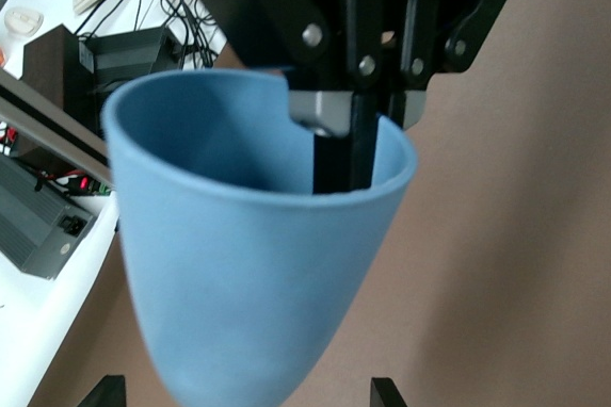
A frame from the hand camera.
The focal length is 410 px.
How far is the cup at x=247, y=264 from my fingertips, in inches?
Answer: Roughly 2.9 in.
